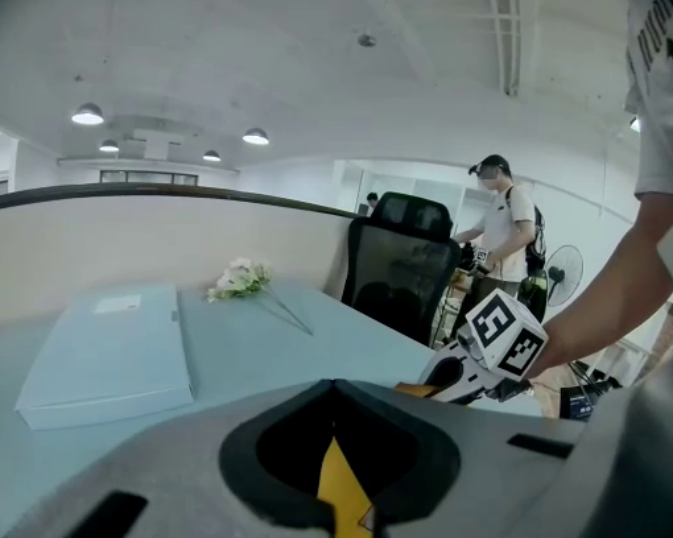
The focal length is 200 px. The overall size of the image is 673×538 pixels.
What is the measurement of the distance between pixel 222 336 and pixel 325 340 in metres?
0.20

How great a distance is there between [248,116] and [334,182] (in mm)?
3046

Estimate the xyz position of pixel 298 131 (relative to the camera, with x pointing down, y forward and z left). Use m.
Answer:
(-3.269, 4.164, 0.856)

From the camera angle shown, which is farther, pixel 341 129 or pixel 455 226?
pixel 455 226

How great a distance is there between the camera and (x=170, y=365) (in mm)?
186

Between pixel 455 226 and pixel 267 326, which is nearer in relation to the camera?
pixel 267 326

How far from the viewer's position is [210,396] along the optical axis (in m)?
0.20

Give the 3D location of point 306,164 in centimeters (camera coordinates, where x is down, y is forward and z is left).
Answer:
(-257.7, 455.7, 70.7)

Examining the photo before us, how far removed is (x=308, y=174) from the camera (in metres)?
4.59

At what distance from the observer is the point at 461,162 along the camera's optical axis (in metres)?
2.59

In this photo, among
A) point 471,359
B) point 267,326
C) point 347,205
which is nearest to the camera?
point 471,359

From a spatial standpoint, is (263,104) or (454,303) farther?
(263,104)

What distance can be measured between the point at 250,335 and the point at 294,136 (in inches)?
204.86

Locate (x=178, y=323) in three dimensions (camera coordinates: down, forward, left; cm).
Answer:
(8.7, 26.5, 25.9)

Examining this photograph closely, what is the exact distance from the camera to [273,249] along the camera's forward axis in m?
0.65

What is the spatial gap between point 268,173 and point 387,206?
5.49 meters

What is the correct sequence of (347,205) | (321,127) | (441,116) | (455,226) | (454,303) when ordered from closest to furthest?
(454,303)
(441,116)
(321,127)
(455,226)
(347,205)

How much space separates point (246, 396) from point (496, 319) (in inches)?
12.94

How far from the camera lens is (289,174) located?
4.88 meters

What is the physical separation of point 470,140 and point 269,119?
191.35 inches

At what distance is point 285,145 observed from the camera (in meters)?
4.50

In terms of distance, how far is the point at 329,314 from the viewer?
0.49 meters

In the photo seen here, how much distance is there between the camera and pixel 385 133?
315.2 cm
